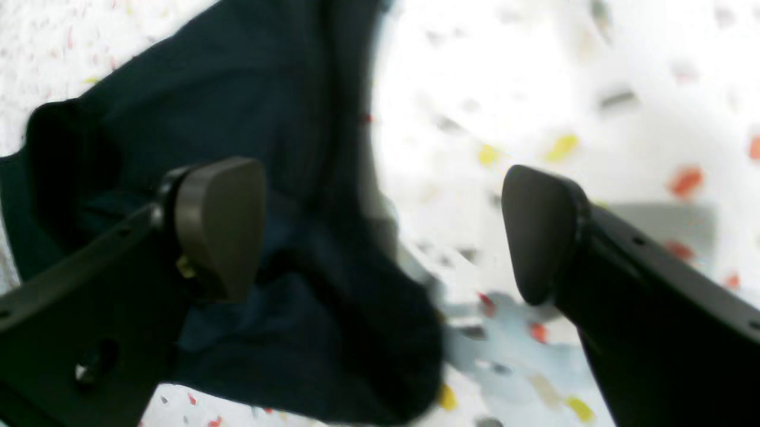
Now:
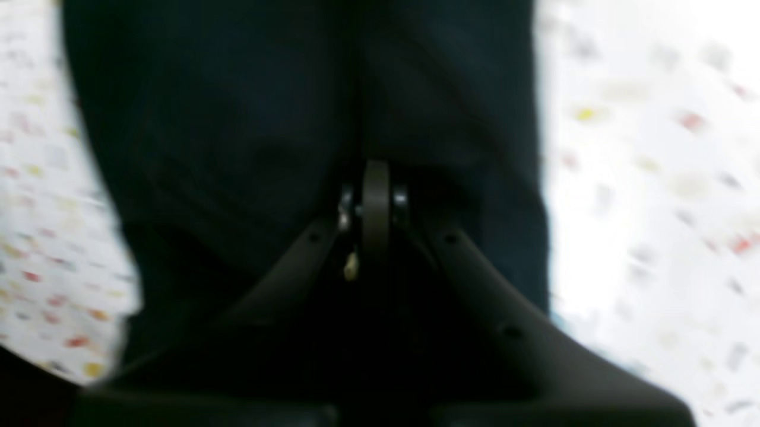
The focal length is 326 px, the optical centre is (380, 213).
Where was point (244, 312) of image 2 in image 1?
on the gripper
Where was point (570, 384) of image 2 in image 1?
on the gripper
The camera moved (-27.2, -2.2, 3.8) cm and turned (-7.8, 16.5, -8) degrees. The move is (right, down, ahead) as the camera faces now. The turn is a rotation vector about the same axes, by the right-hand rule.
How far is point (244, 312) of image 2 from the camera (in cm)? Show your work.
Same point in image 1: it moves with the camera, so can't triangulate
Estimated depth: about 6.2 cm
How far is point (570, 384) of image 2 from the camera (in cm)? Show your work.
Same point in image 1: it moves with the camera, so can't triangulate
Estimated depth: about 4.7 cm
